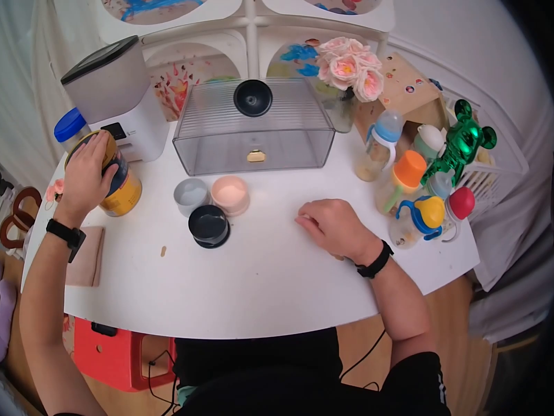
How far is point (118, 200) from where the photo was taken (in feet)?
1.210

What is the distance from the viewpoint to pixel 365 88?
15.17 inches

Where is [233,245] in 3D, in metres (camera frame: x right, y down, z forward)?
(-0.083, 0.072, 0.398)

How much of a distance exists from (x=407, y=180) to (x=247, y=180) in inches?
13.71

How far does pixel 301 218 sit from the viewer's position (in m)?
0.366

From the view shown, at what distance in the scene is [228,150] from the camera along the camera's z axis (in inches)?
20.15

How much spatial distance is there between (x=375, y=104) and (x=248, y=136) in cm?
36.9

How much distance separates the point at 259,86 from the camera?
37.5 centimetres

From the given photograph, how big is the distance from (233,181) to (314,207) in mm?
173

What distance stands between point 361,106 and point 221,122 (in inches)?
16.84

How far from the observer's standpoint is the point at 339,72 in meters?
0.385

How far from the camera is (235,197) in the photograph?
41.5cm

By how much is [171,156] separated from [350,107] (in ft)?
1.660

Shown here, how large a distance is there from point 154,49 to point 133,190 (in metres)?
0.461

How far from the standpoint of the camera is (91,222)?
383 mm

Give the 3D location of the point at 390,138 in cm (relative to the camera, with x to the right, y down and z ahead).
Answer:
(23.7, -13.6, 37.2)

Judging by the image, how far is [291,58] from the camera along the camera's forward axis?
2.012 feet

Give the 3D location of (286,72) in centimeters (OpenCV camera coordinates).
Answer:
(4.9, -47.5, 64.1)
